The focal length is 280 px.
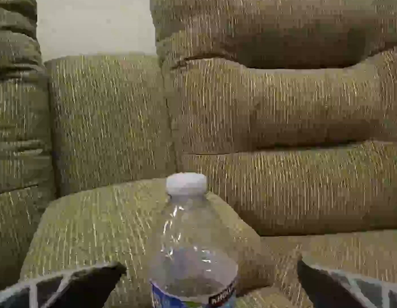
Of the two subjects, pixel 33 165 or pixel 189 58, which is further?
pixel 189 58

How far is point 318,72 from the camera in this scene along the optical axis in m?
0.670

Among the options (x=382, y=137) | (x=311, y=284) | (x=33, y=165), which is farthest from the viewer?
(x=382, y=137)

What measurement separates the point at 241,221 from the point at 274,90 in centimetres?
37.2

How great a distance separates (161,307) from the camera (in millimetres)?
178

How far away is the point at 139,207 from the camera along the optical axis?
428 millimetres

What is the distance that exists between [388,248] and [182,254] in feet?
1.768

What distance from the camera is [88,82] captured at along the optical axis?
27.00 inches

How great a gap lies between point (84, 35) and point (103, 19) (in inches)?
3.30

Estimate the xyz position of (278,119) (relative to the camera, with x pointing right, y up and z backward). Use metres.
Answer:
(0.186, 0.083, -0.643)

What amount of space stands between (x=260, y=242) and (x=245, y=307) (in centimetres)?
9.0

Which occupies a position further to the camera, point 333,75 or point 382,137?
point 333,75

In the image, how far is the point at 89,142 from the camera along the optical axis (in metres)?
0.659

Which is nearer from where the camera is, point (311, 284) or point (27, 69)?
point (311, 284)

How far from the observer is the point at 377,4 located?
2.092 ft

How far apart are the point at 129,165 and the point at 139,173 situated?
0.106 ft

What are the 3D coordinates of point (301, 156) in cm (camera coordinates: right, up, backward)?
(24.4, -0.2, -64.7)

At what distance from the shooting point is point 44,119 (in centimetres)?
60.4

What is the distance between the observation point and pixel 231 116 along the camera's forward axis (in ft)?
2.105

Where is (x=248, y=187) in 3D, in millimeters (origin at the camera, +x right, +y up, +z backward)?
(114, -72, -630)

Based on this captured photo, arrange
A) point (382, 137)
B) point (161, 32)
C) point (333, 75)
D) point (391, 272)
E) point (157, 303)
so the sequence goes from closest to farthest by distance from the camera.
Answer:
point (157, 303)
point (391, 272)
point (382, 137)
point (333, 75)
point (161, 32)

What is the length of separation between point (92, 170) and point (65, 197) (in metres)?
0.135

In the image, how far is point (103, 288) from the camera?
91 mm
